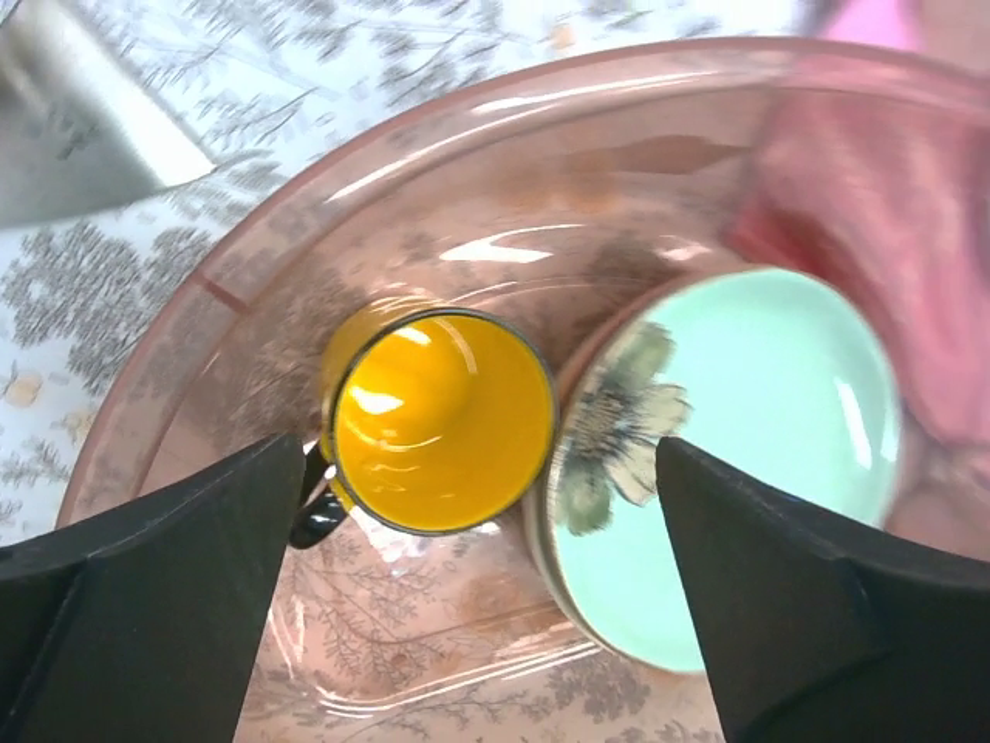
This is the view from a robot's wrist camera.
Input: Measured against the yellow mug, does the mint-green plate located at (754, 364) sit left or right in the frame? Format: JSON
Output: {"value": "right"}
Input: Moving 4 cm along the pointing direction, do the gripper's fingertips undershoot the yellow mug? Format: JSON
Output: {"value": true}
Input: Would 7.9 cm of travel straight ahead put the fingertips further forward than the mint-green plate located at (754, 364)? Format: JSON
Output: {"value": false}
